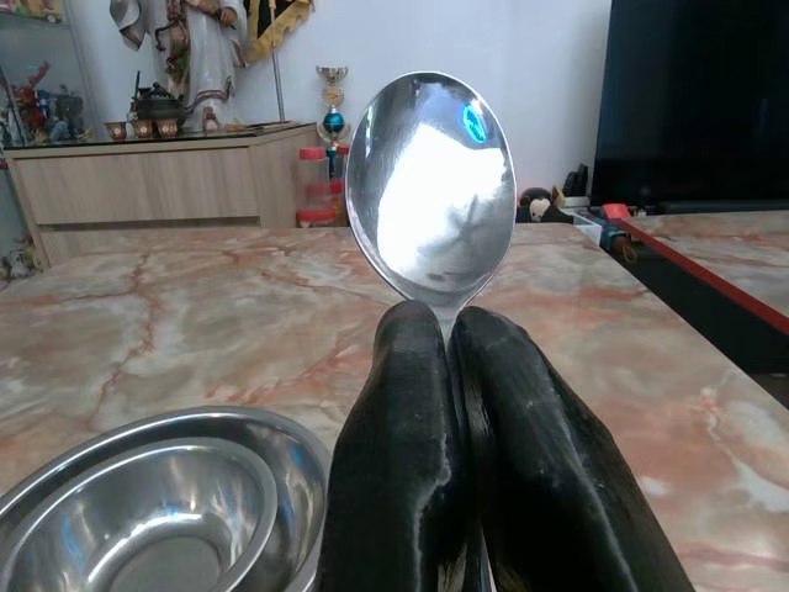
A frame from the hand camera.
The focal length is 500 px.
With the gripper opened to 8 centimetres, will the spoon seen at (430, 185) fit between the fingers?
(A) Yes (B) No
(A)
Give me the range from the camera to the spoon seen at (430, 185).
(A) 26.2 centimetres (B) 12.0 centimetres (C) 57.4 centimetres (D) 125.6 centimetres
(B)
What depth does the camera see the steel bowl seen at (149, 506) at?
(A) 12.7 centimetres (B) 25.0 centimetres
(B)
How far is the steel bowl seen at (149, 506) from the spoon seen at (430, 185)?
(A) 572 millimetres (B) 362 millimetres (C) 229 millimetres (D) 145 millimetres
(C)
